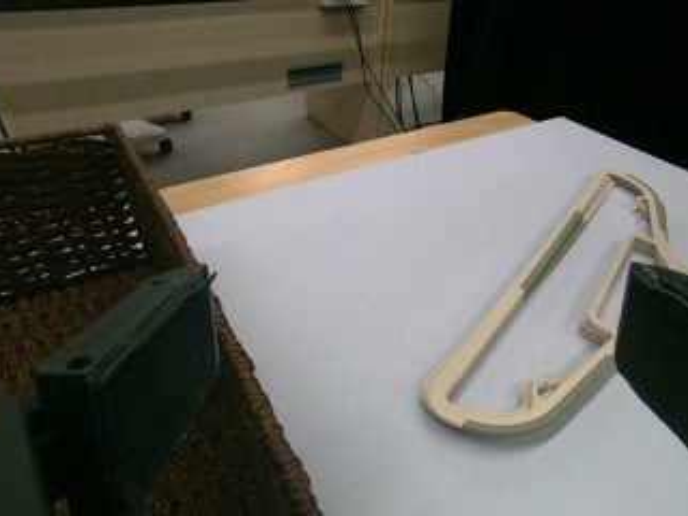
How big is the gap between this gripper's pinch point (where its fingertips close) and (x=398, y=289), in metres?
0.268

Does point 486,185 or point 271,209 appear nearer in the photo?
point 271,209

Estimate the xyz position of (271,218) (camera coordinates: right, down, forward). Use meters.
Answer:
(-0.069, -0.038, 0.457)

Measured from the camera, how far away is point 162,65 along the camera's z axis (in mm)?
1355

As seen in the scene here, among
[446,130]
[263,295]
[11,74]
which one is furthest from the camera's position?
[11,74]

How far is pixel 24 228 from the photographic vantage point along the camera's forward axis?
33.4 cm

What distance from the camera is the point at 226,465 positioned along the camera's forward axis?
24.9 cm

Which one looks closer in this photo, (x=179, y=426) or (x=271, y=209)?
(x=179, y=426)

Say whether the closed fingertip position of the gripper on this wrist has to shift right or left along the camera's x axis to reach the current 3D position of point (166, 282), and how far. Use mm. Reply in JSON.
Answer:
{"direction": "left", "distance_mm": 48}

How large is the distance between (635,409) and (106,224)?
39.3cm

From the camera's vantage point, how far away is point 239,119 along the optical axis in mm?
2196

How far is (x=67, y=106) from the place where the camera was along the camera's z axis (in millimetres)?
1296

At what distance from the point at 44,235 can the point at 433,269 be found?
11.71 inches

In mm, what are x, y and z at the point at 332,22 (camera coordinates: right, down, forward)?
(-37, -768, 1522)

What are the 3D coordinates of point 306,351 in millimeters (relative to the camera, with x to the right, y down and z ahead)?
(-26, 65, 325)

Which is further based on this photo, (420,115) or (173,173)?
(420,115)

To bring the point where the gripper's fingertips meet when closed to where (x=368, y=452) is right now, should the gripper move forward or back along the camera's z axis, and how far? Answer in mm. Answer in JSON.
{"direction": "forward", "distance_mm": 152}

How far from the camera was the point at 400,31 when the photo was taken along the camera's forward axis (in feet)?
5.424

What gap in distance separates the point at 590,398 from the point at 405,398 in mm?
121

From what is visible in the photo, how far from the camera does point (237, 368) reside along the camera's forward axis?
0.159 metres

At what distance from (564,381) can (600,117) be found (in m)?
1.087

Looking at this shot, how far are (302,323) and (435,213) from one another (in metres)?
0.198

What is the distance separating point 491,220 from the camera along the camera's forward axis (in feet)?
1.515

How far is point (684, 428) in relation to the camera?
0.245 feet

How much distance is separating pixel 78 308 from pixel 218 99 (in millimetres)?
1274

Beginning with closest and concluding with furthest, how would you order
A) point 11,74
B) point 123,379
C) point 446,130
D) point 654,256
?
1. point 123,379
2. point 654,256
3. point 446,130
4. point 11,74

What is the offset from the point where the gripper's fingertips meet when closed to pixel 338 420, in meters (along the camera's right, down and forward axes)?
(-0.019, 0.090, 0.169)
